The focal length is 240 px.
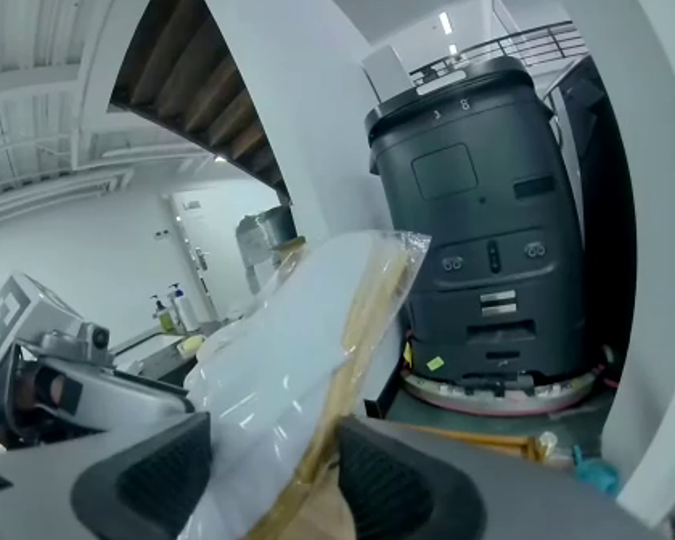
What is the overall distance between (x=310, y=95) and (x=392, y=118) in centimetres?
38.9

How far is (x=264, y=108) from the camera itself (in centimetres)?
69.8

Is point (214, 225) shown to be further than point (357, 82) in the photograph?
Yes

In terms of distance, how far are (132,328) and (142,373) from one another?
2.535 m

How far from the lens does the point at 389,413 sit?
2.884 ft

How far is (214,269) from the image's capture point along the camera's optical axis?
317.1cm

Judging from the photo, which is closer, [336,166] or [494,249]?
[494,249]

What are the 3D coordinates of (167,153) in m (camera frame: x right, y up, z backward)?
(-1.941, 1.494, -2.372)

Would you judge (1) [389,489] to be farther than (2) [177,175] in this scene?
No

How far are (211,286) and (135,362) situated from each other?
2.863 m

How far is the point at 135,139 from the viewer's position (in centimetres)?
194.5

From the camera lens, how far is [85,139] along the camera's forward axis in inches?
51.92

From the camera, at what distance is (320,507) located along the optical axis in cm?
27.2

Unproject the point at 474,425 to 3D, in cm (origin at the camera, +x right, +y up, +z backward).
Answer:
(48.1, -48.6, -69.1)

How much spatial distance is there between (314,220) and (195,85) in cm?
186.3

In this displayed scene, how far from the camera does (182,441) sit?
0.185 ft

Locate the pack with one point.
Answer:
(298, 325)

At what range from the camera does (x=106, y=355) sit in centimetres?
13.8
